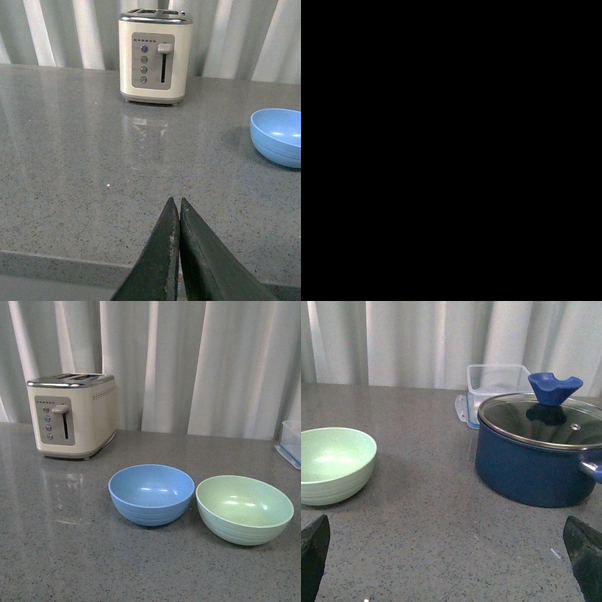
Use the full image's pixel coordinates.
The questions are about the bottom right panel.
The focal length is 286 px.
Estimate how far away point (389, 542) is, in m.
0.300
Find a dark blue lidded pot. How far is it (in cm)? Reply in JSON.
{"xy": [545, 451], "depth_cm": 30.5}
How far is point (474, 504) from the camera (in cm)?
35.4
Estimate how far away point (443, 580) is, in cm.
26.0
